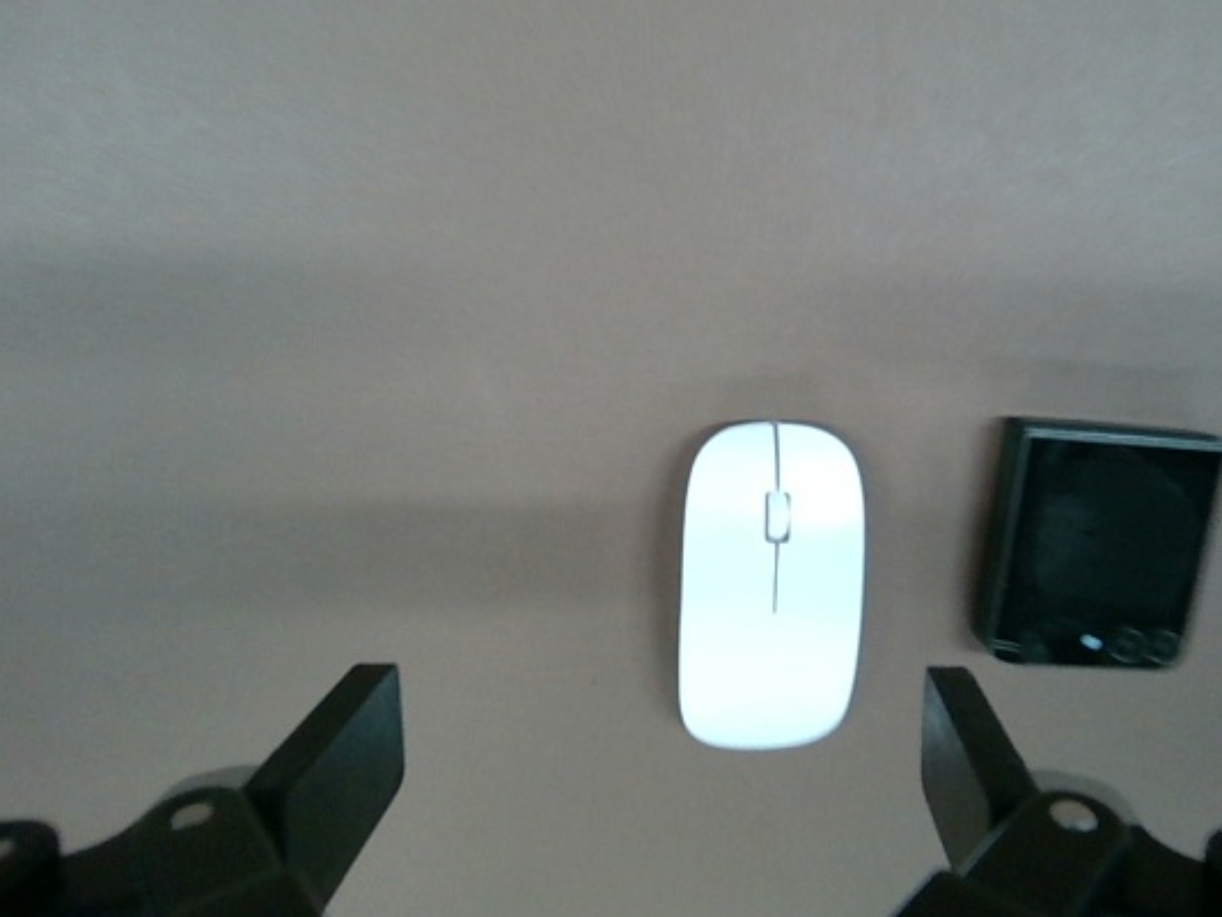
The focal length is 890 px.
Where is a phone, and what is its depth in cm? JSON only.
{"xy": [1099, 542], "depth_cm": 29.3}
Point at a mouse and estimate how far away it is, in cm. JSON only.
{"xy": [771, 581], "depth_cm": 27.1}
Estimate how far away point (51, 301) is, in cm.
25.9
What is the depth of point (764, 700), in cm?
28.0
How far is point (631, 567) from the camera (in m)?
0.29
